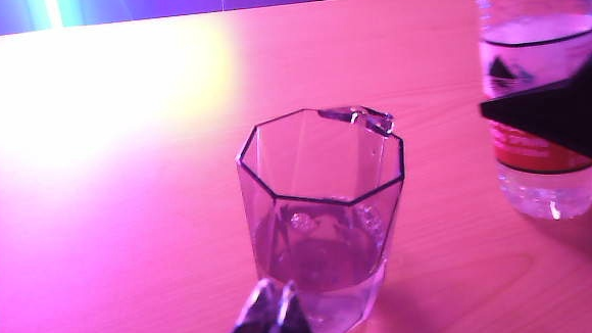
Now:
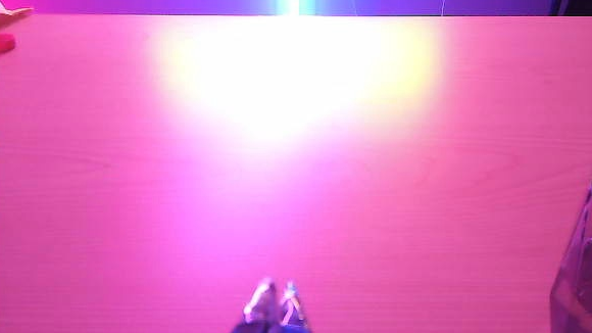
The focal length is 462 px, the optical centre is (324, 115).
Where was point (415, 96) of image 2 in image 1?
[158, 99]
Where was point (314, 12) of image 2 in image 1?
[82, 22]
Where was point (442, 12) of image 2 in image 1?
[223, 7]
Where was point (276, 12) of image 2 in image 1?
[34, 27]
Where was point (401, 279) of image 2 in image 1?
[125, 289]
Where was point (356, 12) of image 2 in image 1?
[131, 17]
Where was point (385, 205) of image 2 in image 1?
[114, 219]
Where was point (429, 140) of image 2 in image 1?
[168, 140]
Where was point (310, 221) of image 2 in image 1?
[23, 258]
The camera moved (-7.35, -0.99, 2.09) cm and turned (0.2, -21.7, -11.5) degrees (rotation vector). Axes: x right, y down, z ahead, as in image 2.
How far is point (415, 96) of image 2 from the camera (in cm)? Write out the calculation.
In image 1: (158, 99)
Lens distortion: small
With the camera's turn undone = (158, 99) rotated by (-0.2, 21.7, 11.5) degrees = (344, 88)
Parallax in x = 344 - 415 = -71 px
Pixels from centre = 344 - 324 = 20 px
Depth = (focal length * move right - pixels from centre * move ahead) / parallax = (462 * (-7.35) - 20 * 2.09) / (-71) = (-3395.7 - 41.8) / (-71) = -3437.5 / (-71) = 48.4 cm
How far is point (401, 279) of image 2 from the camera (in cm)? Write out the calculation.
In image 1: (125, 289)
Lens distortion: small
With the camera's turn undone = (125, 289) rotated by (-0.2, 21.7, 11.5) degrees = (283, 252)
Parallax in x = 283 - 401 = -118 px
Pixels from centre = 283 - 324 = -41 px
Depth = (focal length * move right - pixels from centre * move ahead) / parallax = (462 * (-7.35) - (-41) * 2.09) / (-118) = (-3395.7 - (-85.69)) / (-118) = -3310.01 / (-118) = 28.1 cm
